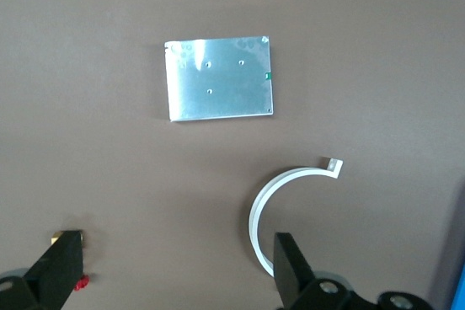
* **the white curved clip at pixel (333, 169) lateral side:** right
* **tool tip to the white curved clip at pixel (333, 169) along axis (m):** 0.27
